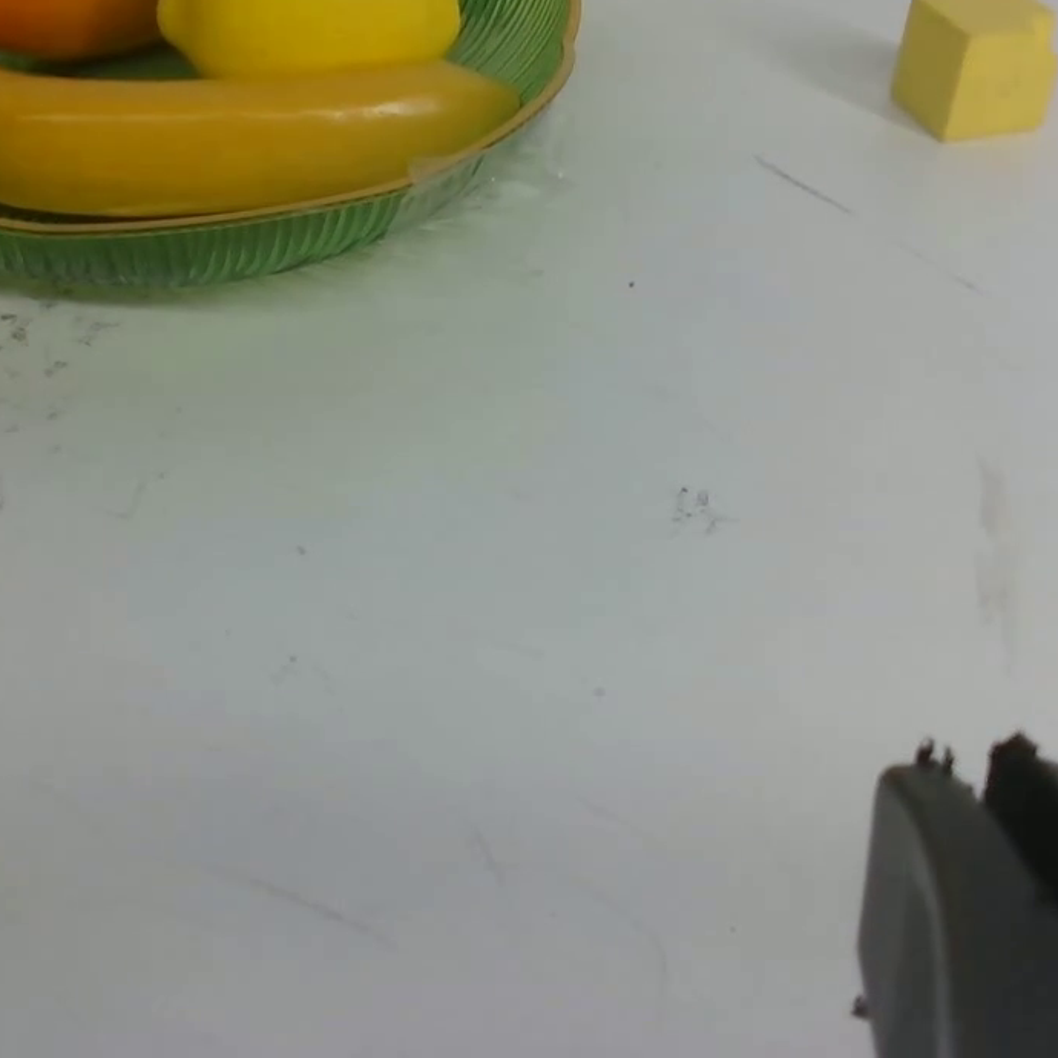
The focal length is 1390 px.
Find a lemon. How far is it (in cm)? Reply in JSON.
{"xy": [264, 13], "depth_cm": 37.4}
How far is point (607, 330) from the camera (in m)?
0.36
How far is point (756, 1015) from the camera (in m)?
0.22
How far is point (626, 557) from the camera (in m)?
0.30
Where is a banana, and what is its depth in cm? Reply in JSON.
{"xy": [52, 143], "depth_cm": 37.5}
